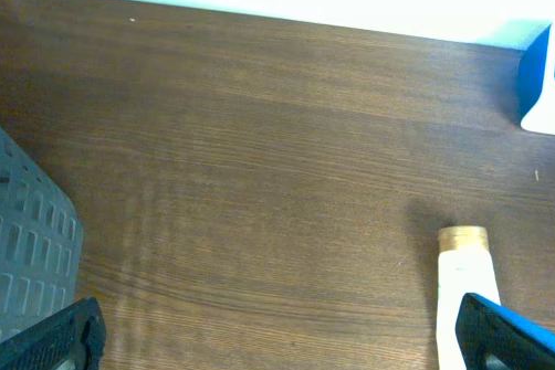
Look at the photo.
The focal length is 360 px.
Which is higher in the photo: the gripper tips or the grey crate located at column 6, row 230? The grey crate located at column 6, row 230 is higher in the photo.
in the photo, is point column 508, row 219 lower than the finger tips No.
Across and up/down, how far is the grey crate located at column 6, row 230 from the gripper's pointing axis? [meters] It's 0.206 meters to the left and 0.072 meters down.
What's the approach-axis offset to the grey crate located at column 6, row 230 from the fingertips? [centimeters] 15.2 centimeters in the pointing direction.
